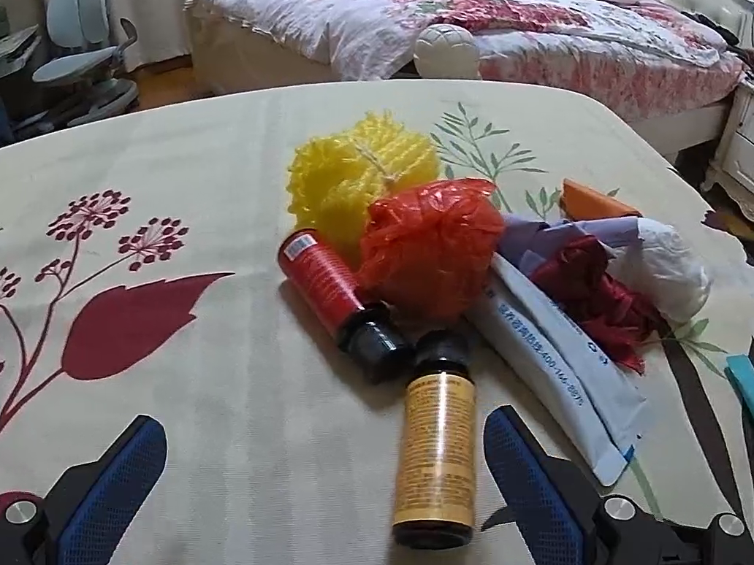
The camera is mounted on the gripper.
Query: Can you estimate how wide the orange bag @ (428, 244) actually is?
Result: 4.5 cm
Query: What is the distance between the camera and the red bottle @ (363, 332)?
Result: 15.4 cm
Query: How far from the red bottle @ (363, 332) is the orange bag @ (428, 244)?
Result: 3.8 cm
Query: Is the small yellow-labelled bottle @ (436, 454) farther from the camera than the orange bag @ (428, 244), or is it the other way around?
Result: the orange bag
